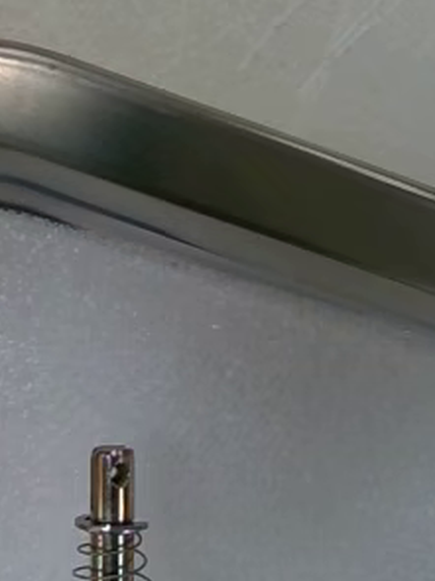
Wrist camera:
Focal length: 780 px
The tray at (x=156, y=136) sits 0.092 m from the camera.
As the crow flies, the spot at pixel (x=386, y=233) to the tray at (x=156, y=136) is 0.031 m.
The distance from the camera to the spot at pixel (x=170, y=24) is 0.119 m.
